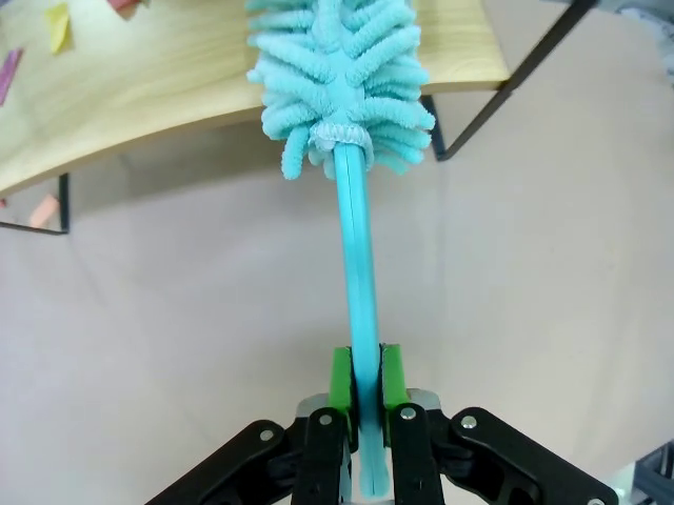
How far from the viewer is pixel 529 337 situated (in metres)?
0.340

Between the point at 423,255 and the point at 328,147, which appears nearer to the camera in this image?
the point at 328,147

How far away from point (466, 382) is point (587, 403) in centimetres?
15.6

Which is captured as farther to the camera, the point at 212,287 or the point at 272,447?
the point at 212,287

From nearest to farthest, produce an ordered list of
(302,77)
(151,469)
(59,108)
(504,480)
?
(504,480)
(302,77)
(59,108)
(151,469)

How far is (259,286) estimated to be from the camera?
338mm

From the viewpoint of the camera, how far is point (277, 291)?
0.338 meters

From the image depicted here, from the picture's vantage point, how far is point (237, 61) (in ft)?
0.596

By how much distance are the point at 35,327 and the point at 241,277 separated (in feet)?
0.876

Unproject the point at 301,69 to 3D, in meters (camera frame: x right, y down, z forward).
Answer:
(-0.014, -0.065, 0.120)

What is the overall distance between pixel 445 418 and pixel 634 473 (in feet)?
2.225

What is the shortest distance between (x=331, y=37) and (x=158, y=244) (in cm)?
28.7

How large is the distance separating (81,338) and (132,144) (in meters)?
0.263

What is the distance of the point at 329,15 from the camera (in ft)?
0.380

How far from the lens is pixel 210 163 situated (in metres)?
0.342

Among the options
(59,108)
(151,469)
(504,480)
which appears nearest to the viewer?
(504,480)

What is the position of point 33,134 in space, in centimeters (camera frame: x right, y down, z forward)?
(-19.9, -8.0, 17.8)

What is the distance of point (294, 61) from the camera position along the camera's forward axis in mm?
118

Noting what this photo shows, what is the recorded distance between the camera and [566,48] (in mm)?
355

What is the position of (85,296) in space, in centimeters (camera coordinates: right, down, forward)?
(-26.7, 3.8, 33.4)

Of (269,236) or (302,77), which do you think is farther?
(269,236)

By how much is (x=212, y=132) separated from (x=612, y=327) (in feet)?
1.527

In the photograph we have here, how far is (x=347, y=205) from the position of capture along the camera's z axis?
0.127 metres
